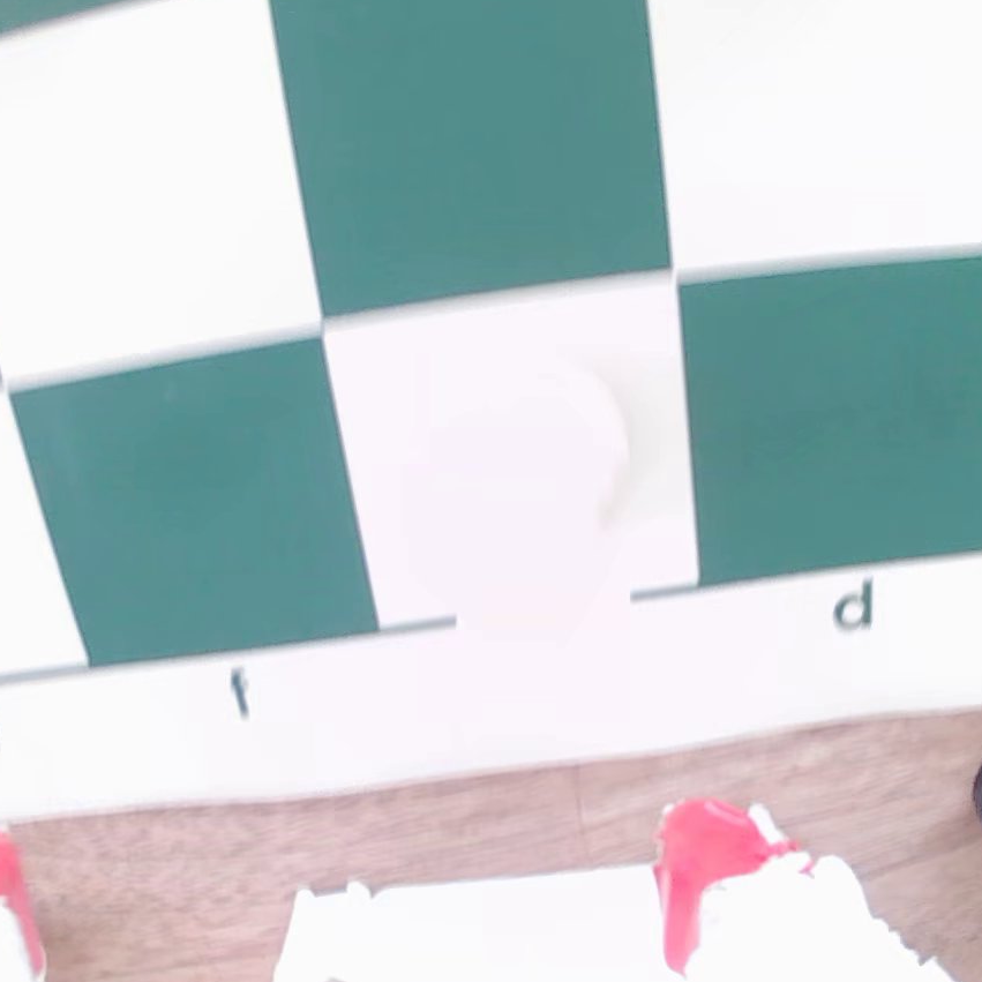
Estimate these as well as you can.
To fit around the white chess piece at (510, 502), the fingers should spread 0.02 meters.
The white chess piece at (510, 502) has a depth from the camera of 0.16 meters.
